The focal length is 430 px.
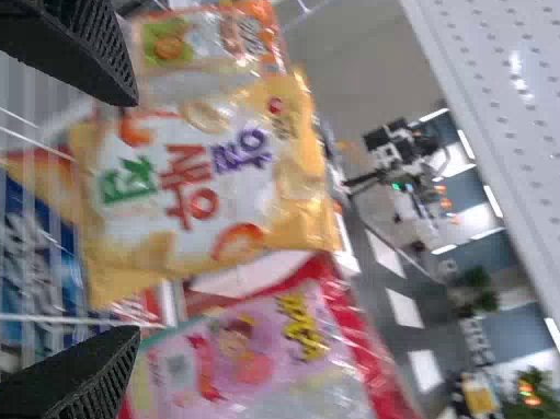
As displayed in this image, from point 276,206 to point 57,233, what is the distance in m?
0.206

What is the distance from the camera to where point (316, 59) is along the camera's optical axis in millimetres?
2072

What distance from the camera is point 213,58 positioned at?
0.461m

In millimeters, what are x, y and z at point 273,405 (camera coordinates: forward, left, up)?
(343, 5, -157)

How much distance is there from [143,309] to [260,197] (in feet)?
0.573

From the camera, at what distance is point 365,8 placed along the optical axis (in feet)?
6.000

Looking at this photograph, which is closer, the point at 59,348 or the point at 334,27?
the point at 59,348

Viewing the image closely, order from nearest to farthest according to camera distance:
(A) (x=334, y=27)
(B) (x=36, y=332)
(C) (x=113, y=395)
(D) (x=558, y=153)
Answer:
(C) (x=113, y=395) → (D) (x=558, y=153) → (B) (x=36, y=332) → (A) (x=334, y=27)

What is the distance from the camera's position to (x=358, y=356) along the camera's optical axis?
1.142 ft

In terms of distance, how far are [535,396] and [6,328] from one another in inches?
273.58

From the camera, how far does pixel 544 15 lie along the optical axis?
360mm

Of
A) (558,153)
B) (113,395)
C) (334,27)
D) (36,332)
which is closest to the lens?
(113,395)

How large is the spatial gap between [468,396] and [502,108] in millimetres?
6398

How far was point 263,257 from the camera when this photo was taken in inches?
15.81

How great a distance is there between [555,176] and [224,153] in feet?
0.917

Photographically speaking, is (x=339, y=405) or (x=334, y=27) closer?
(x=339, y=405)

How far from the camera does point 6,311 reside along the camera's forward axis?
39.7cm

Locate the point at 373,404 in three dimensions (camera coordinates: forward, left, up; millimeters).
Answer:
(337, -74, -156)

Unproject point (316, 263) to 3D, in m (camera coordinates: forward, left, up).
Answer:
(0.389, -0.033, -0.049)

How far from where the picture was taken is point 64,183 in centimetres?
42.5

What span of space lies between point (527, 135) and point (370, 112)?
220.4cm

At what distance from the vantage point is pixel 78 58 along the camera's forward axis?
127 mm

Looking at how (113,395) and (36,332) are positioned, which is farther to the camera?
(36,332)
